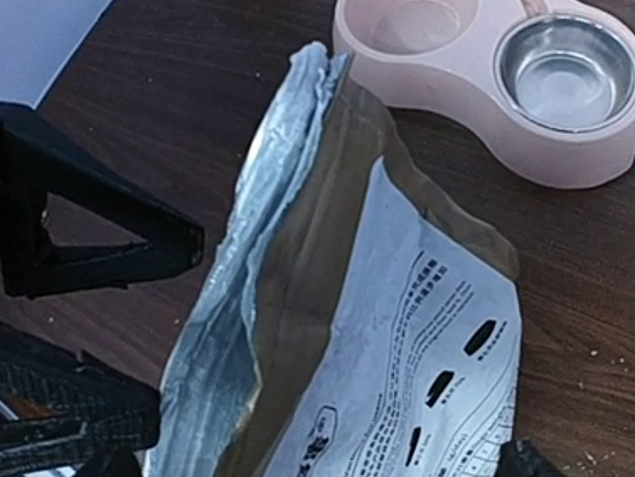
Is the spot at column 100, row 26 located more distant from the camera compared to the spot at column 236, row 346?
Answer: Yep.
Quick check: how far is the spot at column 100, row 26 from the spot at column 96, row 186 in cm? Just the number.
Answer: 59.3
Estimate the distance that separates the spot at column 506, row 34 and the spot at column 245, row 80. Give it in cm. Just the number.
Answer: 25.9
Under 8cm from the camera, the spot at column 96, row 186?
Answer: Nope.
